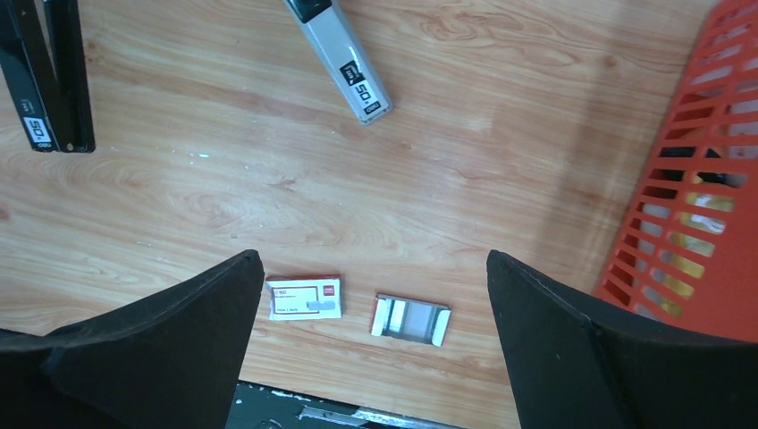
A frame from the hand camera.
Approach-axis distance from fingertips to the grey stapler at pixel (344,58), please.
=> 182 millimeters
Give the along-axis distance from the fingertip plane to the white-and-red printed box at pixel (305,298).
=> 82 millimeters
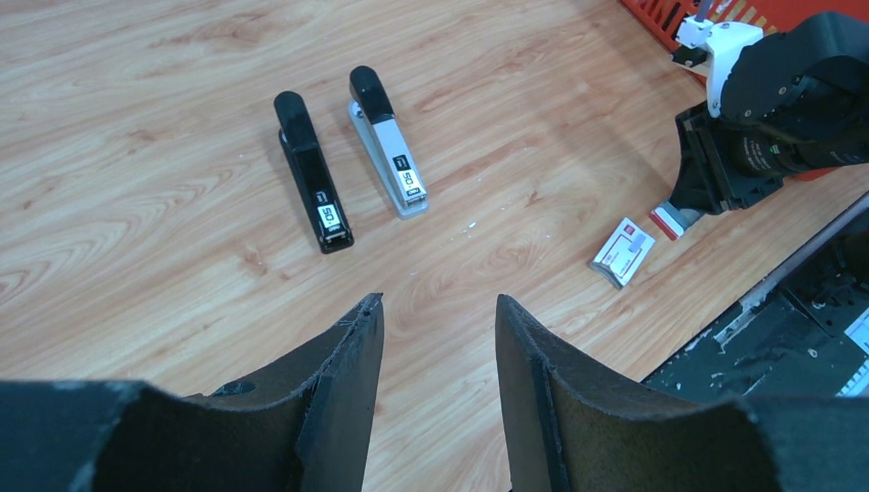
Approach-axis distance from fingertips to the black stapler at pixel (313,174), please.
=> 221 millimeters
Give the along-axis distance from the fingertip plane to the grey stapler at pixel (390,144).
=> 261 millimeters
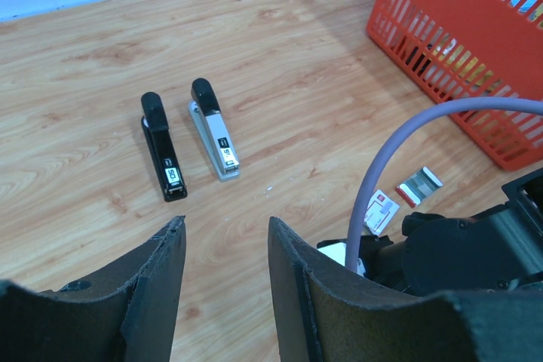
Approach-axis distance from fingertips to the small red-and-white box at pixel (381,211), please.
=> 180 millimeters
